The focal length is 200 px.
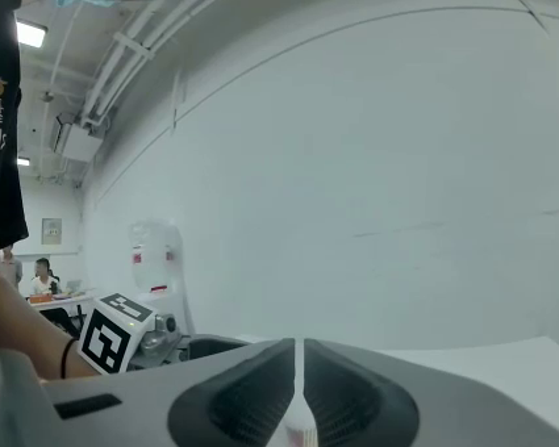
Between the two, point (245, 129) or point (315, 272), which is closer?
point (315, 272)

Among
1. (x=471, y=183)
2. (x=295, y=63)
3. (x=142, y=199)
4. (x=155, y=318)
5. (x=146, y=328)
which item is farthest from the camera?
(x=142, y=199)

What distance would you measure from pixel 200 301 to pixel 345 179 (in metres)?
1.01

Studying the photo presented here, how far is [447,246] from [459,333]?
1.027 feet

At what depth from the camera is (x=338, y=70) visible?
0.78 meters

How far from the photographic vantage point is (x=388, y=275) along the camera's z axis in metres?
0.62

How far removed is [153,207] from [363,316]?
1.59 metres

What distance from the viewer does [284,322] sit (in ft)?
2.62

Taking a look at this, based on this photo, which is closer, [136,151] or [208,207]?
[208,207]

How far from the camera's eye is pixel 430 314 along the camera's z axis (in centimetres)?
52.2

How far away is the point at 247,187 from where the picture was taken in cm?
96.2

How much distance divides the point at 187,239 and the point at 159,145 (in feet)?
3.04

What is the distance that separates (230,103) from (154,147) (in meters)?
0.90

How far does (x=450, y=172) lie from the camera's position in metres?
0.53

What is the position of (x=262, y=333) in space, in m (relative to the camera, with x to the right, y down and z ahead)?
(-0.088, 0.511, 0.850)

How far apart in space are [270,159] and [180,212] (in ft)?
2.31

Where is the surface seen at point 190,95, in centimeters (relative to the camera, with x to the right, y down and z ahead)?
(-70.4, -99.5, 136.6)

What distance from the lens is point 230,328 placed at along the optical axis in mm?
948

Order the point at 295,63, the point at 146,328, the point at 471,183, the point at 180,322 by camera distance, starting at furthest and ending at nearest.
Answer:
the point at 180,322 → the point at 295,63 → the point at 471,183 → the point at 146,328

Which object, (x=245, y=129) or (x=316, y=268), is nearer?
(x=316, y=268)

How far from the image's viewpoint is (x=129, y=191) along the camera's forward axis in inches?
69.30

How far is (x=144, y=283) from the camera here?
1040 mm

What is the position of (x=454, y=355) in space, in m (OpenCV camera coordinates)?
(0.378, 0.286, 0.280)
